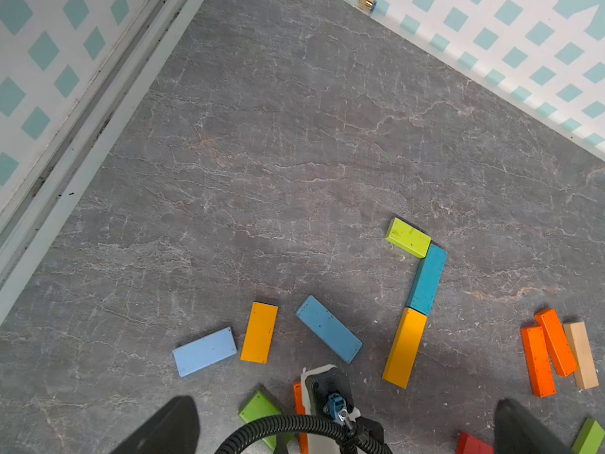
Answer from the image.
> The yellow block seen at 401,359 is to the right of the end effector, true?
yep
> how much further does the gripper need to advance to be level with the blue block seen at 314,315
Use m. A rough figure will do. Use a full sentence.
Counting only the direction the gripper points, the blue block seen at 314,315 is ahead of the jaw tips by 0.25 m.
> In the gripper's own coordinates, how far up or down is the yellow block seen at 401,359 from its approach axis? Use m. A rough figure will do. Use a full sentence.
For the arm to point straight at the yellow block seen at 401,359, its up/down shift in the end effector's frame is 0.23 m down.
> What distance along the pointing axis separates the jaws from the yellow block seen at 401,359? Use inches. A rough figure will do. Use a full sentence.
Counting only the direction the gripper points, the yellow block seen at 401,359 is ahead of the jaw tips by 9 in.
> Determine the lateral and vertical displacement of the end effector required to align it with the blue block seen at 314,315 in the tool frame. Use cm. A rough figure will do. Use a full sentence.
Aligning the claw with the blue block seen at 314,315 in gripper coordinates takes 3 cm to the left and 17 cm down.
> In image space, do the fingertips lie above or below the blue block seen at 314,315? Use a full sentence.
In the picture, the fingertips are below the blue block seen at 314,315.
